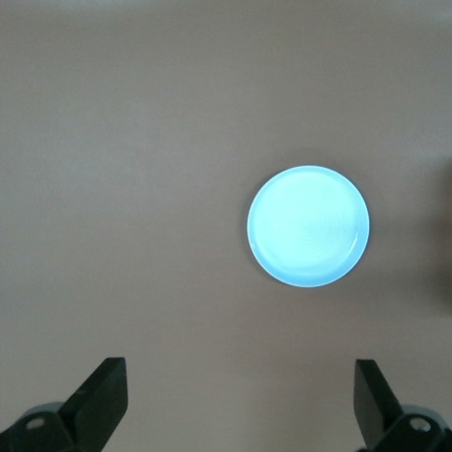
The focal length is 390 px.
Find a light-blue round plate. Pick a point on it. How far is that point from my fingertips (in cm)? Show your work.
Where the fingertips would meet: at (240, 381), depth ≈ 16.4 cm
Light-blue round plate: at (309, 226), depth ≈ 60.6 cm
Forward = object depth - fingertip depth = 60.6 - 16.4 = 44.2 cm
Right of the fingertips ≈ 8.1 cm
Down from the fingertips ≈ -7.4 cm
Total distance = √(forward² + right² + down²) = √(44.2² + 8.1² + (-7.4)²) = 45.5 cm
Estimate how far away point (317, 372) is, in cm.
63.7
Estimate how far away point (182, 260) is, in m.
0.61
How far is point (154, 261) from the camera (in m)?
0.61
